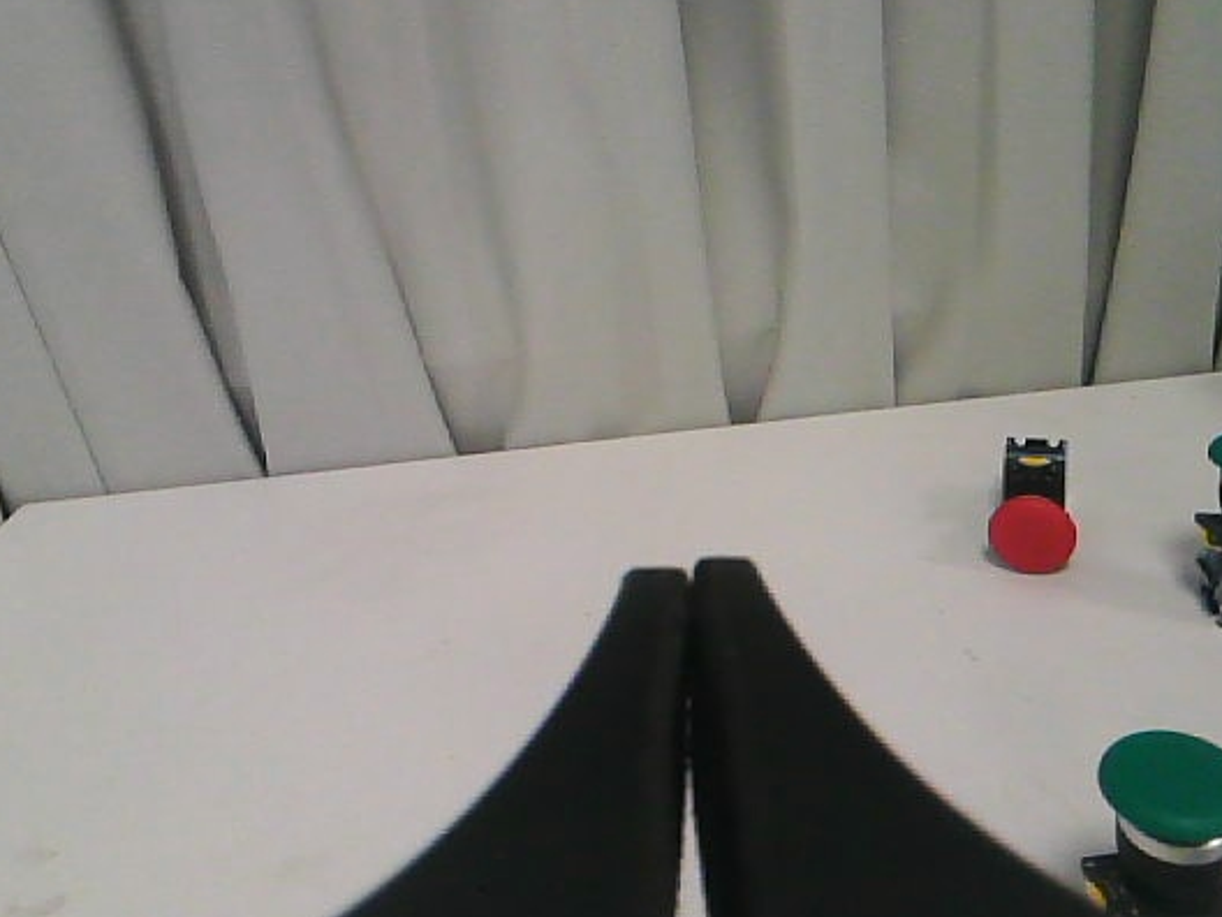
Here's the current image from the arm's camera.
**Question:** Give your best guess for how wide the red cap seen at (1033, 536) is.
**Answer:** Close to 0.04m.

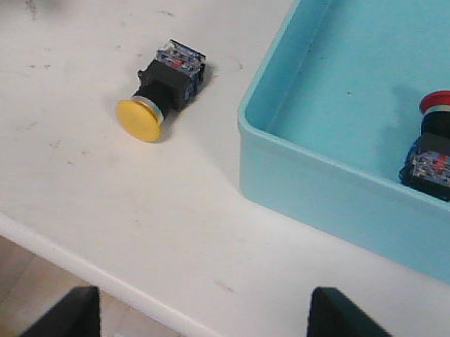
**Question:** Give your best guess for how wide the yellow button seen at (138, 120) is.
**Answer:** Close to 0.04m.

